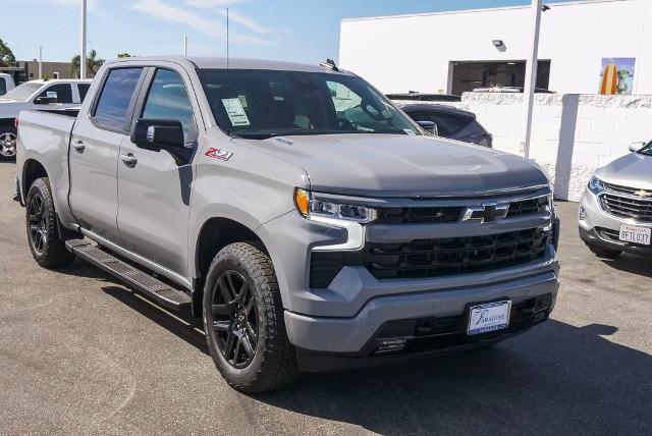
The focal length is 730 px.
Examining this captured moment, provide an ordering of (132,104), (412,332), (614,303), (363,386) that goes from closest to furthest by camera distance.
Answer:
(412,332) < (363,386) < (132,104) < (614,303)

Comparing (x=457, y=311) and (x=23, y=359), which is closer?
(x=457, y=311)

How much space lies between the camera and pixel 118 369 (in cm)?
436

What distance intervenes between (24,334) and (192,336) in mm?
1104

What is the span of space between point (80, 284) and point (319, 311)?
3.44 metres

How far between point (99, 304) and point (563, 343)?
3.46 meters

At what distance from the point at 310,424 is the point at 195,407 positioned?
2.05 ft

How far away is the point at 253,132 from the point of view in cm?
437

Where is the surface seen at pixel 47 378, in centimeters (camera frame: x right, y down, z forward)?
(-159, 91, 419)

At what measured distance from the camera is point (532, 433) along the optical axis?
145 inches

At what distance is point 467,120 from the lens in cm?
1095

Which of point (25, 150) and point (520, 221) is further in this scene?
point (25, 150)

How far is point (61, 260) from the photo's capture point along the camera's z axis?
6.57 metres

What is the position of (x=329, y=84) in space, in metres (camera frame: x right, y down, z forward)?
(0.03, -0.95, 5.23)

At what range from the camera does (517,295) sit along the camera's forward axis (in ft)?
12.7

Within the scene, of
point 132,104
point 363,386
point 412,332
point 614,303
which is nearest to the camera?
point 412,332

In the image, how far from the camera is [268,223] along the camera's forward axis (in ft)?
12.0

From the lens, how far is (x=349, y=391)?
163 inches

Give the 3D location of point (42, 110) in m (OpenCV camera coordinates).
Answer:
(-2.73, -1.03, 7.05)

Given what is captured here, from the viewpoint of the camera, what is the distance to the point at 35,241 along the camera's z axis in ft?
22.1

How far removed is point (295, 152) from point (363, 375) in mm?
1424

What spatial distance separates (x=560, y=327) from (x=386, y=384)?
6.10ft

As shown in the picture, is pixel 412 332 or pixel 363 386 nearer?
pixel 412 332
